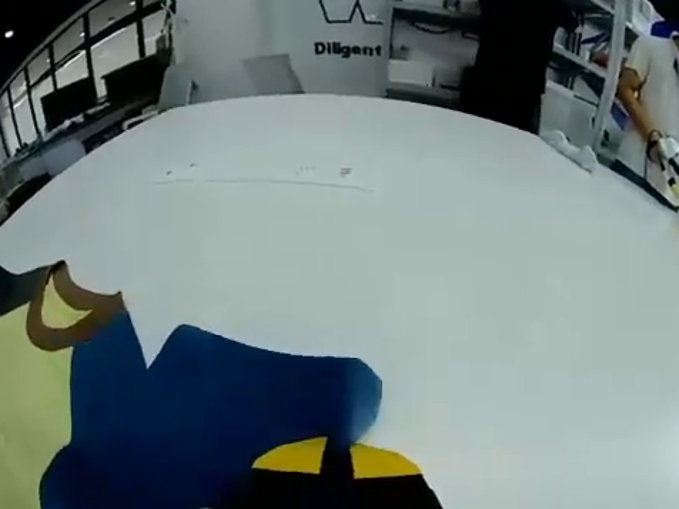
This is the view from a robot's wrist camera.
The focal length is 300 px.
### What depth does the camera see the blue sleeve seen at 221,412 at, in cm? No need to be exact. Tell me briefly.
The distance from the camera to the blue sleeve seen at 221,412 is 11 centimetres.

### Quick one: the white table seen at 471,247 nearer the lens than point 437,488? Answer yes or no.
No

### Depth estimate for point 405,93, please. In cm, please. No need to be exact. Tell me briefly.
From the viewpoint of this photo, point 405,93 is 165 centimetres away.

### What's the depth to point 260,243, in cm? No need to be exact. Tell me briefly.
The camera sees point 260,243 at a depth of 22 centimetres.

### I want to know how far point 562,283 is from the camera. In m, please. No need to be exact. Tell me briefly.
Point 562,283 lies at roughly 0.20 metres from the camera.

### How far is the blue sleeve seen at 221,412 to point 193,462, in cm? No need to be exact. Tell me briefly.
Point 193,462 lies at a distance from the blue sleeve seen at 221,412 of about 3 centimetres.

